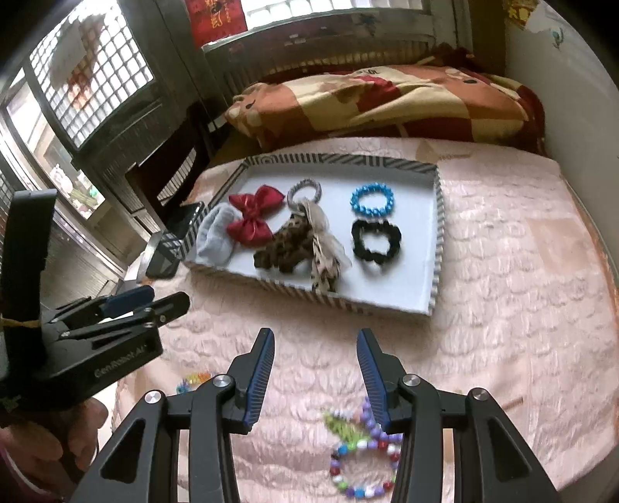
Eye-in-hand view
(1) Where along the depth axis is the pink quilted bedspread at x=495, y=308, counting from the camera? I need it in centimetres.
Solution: Maybe 20.0 centimetres.
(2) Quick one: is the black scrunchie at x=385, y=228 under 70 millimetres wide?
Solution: yes
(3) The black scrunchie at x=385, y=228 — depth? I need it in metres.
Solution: 0.270 metres from the camera.
